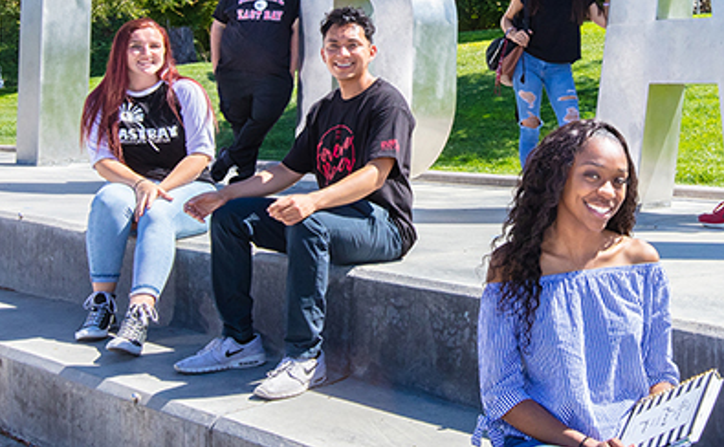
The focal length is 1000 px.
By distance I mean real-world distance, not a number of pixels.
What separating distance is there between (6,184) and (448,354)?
518 cm

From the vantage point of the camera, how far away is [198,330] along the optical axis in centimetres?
468

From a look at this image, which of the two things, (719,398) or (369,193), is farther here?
(369,193)

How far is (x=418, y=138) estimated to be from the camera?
6.51m

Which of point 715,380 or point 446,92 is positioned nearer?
point 715,380

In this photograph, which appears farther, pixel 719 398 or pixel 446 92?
pixel 446 92

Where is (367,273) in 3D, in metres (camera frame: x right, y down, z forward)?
(0.02, 0.19, 3.84)

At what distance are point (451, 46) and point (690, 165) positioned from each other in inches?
182

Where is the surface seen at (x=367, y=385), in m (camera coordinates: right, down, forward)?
(0.03, 0.61, 3.81)

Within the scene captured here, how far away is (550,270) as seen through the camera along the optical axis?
246 cm

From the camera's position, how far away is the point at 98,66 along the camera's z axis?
28.4m

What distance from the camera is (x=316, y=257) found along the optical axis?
3.62 m

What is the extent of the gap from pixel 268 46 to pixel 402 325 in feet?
11.7

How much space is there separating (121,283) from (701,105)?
9.86m

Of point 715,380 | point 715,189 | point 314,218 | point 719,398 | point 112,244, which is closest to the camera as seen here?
point 715,380

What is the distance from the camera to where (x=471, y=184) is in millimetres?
9202

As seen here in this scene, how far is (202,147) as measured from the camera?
482 centimetres

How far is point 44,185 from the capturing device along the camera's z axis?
7.67 meters

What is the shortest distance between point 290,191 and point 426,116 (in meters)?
1.02

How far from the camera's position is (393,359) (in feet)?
12.3

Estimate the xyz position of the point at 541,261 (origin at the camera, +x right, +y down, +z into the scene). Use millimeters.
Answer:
(449, 95, 2465)

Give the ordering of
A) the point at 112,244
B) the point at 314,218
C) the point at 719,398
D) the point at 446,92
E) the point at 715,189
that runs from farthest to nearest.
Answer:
1. the point at 715,189
2. the point at 446,92
3. the point at 112,244
4. the point at 314,218
5. the point at 719,398

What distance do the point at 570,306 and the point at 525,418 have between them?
0.29 metres
